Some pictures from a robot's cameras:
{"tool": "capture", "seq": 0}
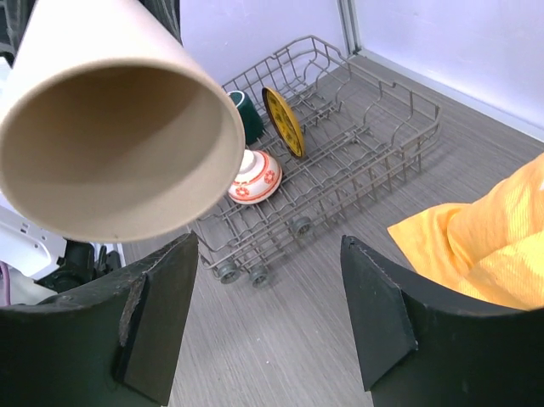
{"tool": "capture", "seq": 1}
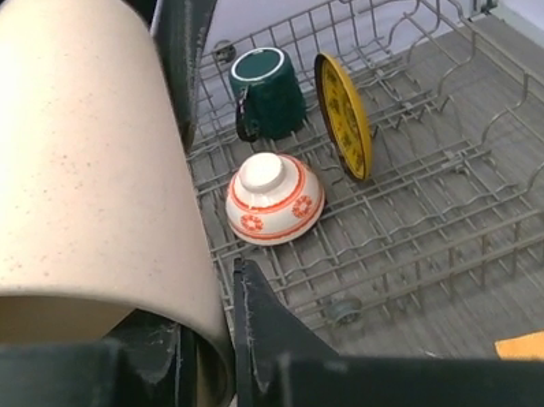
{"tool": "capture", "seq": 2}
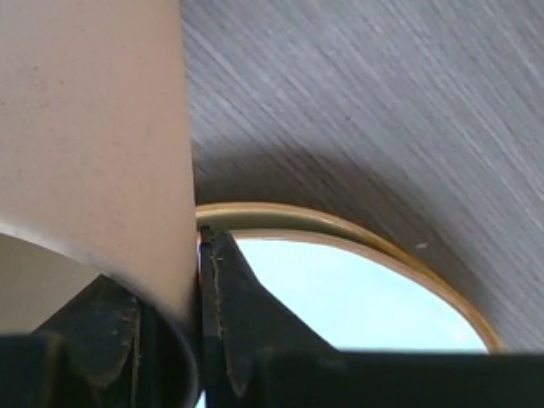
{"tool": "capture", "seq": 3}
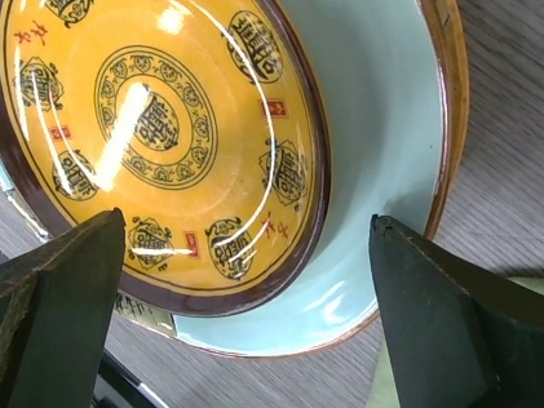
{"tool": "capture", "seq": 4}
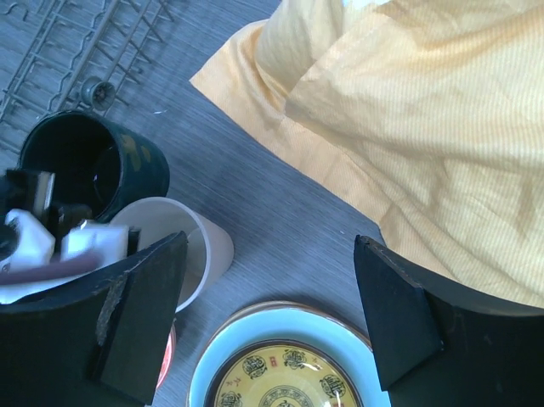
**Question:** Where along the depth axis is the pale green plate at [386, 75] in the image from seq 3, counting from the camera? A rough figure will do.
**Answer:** About 5 in.

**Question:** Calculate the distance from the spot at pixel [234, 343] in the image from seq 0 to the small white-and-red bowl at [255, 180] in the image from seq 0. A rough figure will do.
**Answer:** About 11 in apart.

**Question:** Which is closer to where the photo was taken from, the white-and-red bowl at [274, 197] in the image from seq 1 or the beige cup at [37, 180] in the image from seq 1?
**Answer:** It's the beige cup.

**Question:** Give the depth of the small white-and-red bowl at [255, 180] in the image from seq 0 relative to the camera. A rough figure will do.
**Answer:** Roughly 23 in from the viewpoint.

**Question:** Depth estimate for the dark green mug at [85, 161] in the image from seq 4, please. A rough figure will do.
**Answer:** 12 in.

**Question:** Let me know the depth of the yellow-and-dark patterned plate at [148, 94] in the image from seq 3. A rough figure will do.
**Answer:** I'd estimate 7 in.

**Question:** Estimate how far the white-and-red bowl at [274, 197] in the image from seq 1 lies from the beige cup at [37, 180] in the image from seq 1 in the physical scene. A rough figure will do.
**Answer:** ~19 in

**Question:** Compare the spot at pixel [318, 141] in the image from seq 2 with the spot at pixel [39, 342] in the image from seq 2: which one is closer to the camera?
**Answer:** The closer one is the spot at pixel [39, 342] in the image from seq 2.

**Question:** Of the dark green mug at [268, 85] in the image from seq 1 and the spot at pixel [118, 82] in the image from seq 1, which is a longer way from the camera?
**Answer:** The more distant is the dark green mug at [268, 85] in the image from seq 1.

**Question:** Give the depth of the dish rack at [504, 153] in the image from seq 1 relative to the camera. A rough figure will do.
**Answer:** About 24 in from the camera.

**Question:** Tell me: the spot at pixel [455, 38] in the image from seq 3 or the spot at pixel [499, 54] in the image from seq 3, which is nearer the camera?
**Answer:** Going with the spot at pixel [455, 38] in the image from seq 3.

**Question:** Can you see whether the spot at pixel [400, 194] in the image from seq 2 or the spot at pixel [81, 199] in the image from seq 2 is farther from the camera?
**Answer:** The spot at pixel [400, 194] in the image from seq 2 is further.

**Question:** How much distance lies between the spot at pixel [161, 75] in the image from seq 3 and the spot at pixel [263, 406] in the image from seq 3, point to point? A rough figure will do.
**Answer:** Around 7 in, point to point.

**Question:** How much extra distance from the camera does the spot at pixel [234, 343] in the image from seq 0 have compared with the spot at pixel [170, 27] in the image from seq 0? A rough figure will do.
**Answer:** 11 in more distance.

